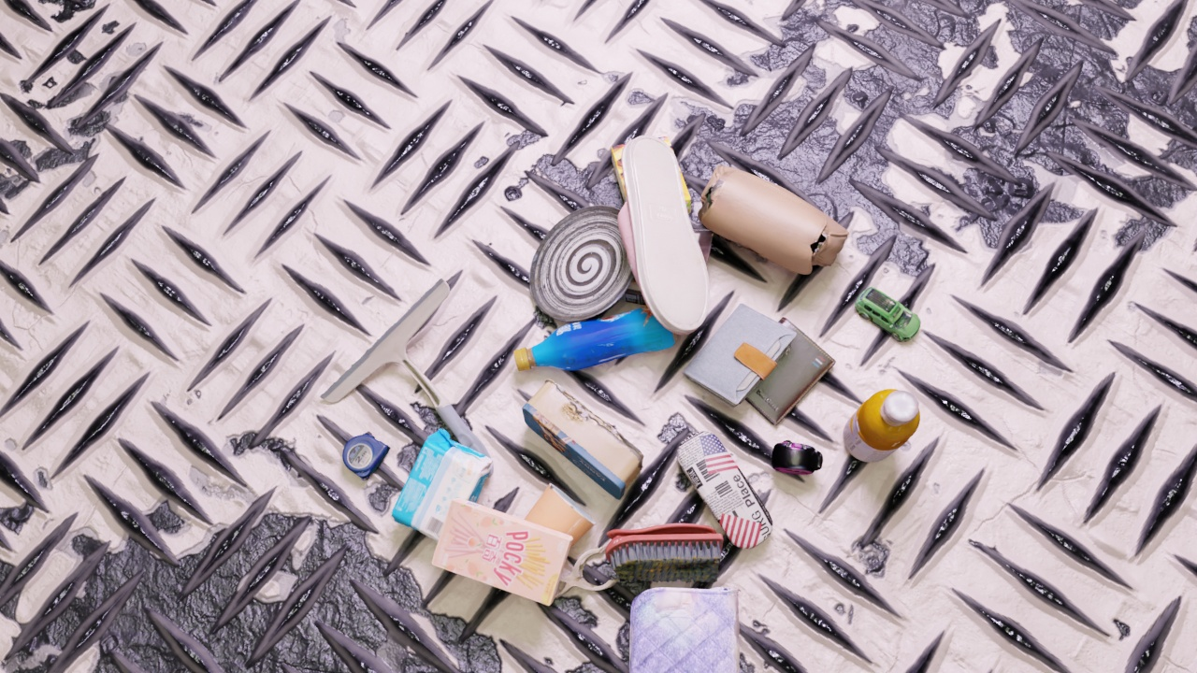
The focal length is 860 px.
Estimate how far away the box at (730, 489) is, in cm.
111.3
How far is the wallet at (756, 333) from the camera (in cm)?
114.5
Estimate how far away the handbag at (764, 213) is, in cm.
116.0
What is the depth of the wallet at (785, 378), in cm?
116.1
